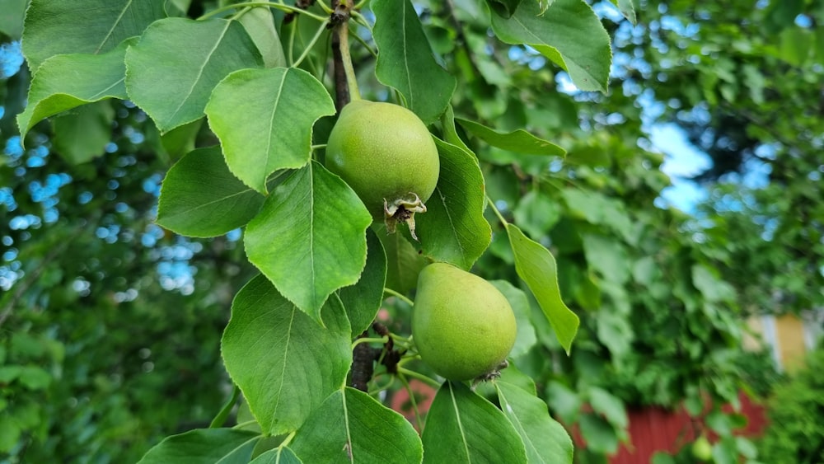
Is the second green pear at (461, 323) more than 0.02 m in width? (Y/N)

Y

How far from the camera would you say the green leaf at (283, 354) is? A rough figure will do. Answer in a sentence.

The photo places the green leaf at (283, 354) at a depth of 0.31 m.

the green leaf at (283, 354), width
A rough figure will do. Answer in a sentence.

A gripper closing on the green leaf at (283, 354) needs an opening of about 0.05 m.

Grasp planning: width of the small unripe fruit at (385, 159)? A rough figure will do. Answer in a sentence.

The breadth of the small unripe fruit at (385, 159) is about 0.05 m.

Quick one: depth of the second green pear at (461, 323)? A rough figure will do. Answer in a sentence.

Relative to the camera, the second green pear at (461, 323) sits at a depth of 0.32 m.

